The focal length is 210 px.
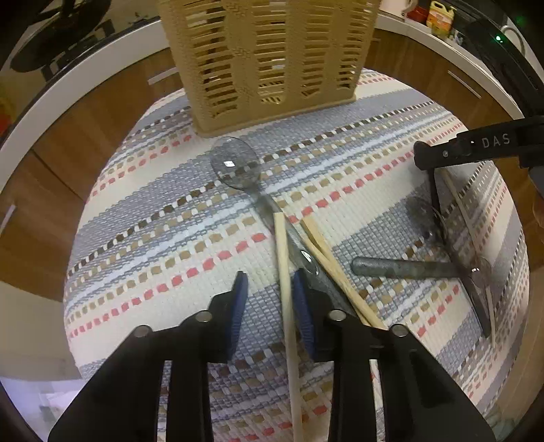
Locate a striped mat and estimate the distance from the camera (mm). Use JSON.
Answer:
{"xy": [153, 238], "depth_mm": 145}

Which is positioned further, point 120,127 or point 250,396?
point 120,127

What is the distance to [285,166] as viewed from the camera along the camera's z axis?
0.547 feet

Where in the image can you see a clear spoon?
(235, 163)

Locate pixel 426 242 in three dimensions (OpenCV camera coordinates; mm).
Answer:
(128, 14, 139)

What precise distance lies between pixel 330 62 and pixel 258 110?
86 mm

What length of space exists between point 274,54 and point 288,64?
18 millimetres

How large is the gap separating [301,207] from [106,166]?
218 mm

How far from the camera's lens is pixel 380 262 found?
0.134m

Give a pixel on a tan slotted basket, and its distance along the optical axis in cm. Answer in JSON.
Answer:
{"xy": [272, 61], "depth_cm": 13.0}

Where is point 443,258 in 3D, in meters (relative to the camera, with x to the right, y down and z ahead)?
(0.148, 0.028, 0.133)

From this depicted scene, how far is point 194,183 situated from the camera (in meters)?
0.163

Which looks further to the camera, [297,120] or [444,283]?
[297,120]

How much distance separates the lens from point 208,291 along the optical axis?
13.1 centimetres

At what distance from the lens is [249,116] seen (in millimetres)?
179

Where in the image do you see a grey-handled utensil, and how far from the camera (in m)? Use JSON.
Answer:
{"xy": [401, 267], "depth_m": 0.132}

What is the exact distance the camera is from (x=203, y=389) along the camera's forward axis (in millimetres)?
43

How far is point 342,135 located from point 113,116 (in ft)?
1.116

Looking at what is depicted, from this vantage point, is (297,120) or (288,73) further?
(297,120)

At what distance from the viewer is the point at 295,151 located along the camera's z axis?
0.568ft

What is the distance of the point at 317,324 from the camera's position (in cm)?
7.4

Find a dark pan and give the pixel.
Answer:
(51,44)
